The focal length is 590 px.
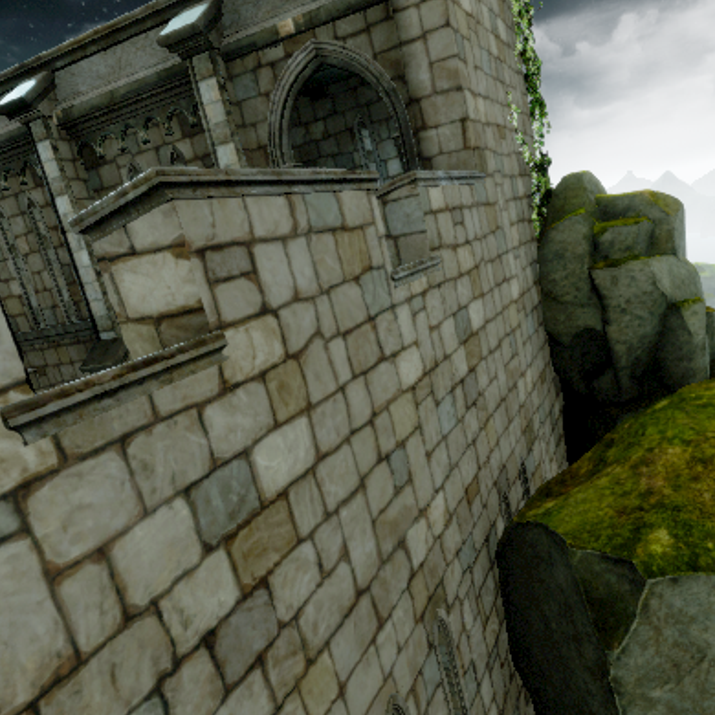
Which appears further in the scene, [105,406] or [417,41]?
[417,41]

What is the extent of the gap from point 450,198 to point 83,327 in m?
8.60

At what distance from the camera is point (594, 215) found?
9586 mm

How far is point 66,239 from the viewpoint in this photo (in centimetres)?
1139

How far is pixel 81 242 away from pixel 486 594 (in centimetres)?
926

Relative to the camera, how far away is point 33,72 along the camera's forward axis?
1095 cm

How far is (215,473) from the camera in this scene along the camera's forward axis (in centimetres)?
310

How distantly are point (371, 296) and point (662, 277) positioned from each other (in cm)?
628

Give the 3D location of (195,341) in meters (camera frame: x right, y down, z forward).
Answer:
(-0.78, -0.08, 3.06)

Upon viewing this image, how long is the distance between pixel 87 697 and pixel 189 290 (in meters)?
1.81

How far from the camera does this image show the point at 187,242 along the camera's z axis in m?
3.11

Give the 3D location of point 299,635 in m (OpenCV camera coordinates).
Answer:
(-0.32, 1.63, 3.52)

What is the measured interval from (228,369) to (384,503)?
1.87 m

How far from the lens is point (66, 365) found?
1302 cm

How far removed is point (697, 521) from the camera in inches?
173

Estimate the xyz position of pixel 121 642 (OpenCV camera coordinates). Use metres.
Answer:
(-0.94, 1.17, 2.56)

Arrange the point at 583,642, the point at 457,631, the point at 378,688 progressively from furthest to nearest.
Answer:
1. the point at 457,631
2. the point at 583,642
3. the point at 378,688

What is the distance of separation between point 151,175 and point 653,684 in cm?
492

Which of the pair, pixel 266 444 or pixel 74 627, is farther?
pixel 266 444

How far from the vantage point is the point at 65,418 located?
8.05 ft

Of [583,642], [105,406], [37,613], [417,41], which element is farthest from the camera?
[417,41]

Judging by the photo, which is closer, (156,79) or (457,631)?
(457,631)

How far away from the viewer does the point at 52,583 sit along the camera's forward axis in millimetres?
2354
